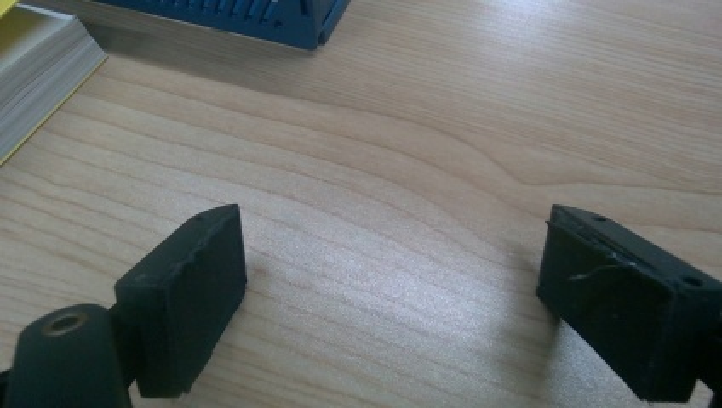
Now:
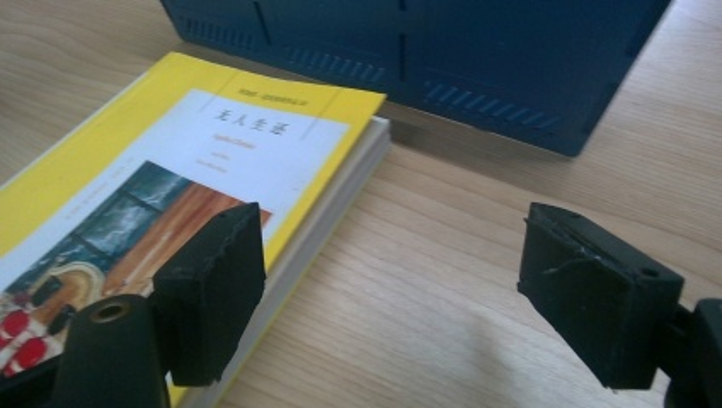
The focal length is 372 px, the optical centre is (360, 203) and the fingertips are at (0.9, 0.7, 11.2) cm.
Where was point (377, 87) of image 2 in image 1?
out of view
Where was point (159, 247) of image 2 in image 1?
out of view
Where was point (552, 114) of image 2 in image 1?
out of view
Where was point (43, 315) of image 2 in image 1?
out of view
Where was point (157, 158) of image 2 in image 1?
out of view
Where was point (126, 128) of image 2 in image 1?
out of view
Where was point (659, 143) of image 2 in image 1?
[409, 31]
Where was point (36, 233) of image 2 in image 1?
out of view
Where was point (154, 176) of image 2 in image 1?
out of view
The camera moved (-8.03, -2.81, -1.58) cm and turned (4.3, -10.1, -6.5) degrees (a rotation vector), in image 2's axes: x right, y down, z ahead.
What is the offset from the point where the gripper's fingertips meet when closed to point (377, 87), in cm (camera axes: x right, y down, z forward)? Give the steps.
Match in image 1: out of view, so can't triangulate
Depth ≈ 19.2 cm
Right of the camera = (x - centre x) × depth / focal length = (377 - 360) × 19.2 / 372 = 0.9 cm
Down from the camera = (y - centre y) × depth / focal length = (87 - 203) × 19.2 / 372 = -6.0 cm
From the fingertips = (right, down, depth) - fingertips = (0.9, -6.0, 19.2) - (0.9, 0.7, 11.2) = (0.0, -6.7, 8.0) cm
If I closed now, would that point be between the fingertips? no
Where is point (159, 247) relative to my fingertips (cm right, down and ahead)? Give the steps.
Match in image 1: out of view, so can't triangulate
Depth ≈ 13.6 cm
Right of the camera = (x - centre x) × depth / focal length = (159 - 360) × 13.6 / 372 = -7.3 cm
Down from the camera = (y - centre y) × depth / focal length = (247 - 203) × 13.6 / 372 = 1.6 cm
From the fingertips = (right, down, depth) - fingertips = (-7.3, 1.6, 13.6) - (0.9, 0.7, 11.2) = (-8.2, 0.9, 2.4) cm
If I closed now, would that point be between the fingertips? no
